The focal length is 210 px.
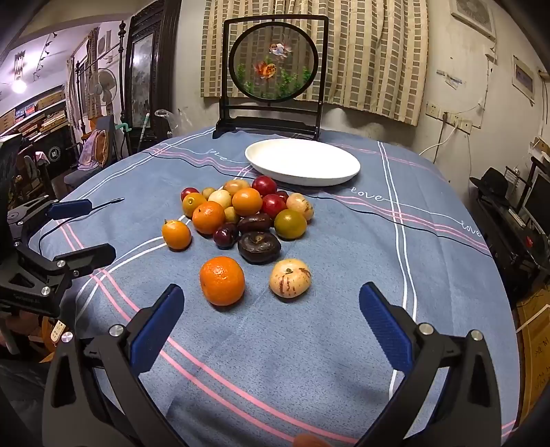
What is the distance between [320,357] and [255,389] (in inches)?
2.34

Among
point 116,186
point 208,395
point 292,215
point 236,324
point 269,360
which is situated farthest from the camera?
point 116,186

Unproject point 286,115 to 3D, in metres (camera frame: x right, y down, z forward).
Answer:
(0.090, -0.706, 1.234)

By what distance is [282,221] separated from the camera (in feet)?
0.855

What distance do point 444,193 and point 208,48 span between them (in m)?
1.616

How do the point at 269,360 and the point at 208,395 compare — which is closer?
the point at 208,395

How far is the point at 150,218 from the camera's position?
0.289 m

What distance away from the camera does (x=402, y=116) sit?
0.868 metres

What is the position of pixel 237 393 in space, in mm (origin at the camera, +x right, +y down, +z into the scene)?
(-26, 121, 114)

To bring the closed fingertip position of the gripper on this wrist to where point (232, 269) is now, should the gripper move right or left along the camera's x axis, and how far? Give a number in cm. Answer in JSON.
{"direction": "left", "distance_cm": 3.6}

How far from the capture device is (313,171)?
1.441ft

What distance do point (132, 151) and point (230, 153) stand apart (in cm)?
167.9

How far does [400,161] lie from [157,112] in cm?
137.0

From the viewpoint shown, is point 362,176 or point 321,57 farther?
point 321,57

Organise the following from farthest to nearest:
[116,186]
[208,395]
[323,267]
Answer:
1. [116,186]
2. [323,267]
3. [208,395]

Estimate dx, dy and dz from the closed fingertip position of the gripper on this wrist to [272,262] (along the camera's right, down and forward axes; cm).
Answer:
(-0.2, 0.6, 10.9)

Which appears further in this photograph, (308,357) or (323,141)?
(323,141)

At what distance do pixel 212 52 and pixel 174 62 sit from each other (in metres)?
0.447

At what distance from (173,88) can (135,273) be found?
1.847 m

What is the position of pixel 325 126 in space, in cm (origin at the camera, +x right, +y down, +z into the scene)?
(33.0, -61.7, 119.1)

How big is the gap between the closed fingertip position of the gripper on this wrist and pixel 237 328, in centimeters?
7.3

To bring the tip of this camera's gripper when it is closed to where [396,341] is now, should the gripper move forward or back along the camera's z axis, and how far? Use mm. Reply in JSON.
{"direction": "back", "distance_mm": 66}

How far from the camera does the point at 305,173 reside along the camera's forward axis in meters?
0.435

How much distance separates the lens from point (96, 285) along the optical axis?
0.529ft

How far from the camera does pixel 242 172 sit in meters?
0.427

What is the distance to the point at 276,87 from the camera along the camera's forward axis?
1.927 feet

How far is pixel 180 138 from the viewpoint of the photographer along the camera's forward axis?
629 millimetres
